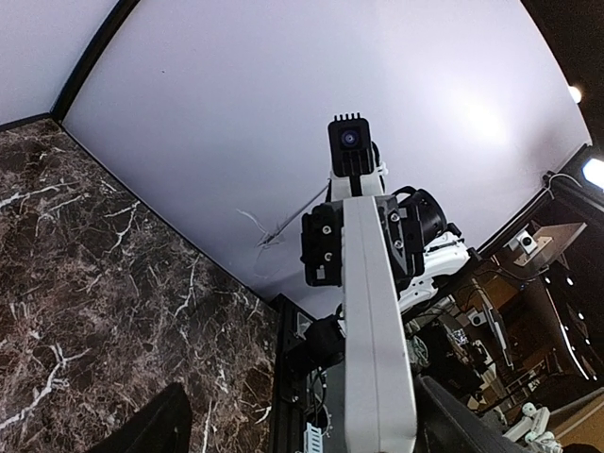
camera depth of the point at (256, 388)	0.52 metres.
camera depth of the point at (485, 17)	0.52 metres.
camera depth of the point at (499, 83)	0.58 metres.
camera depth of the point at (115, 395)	0.32 metres.
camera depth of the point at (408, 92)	0.60 metres.
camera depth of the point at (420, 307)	0.73 metres.
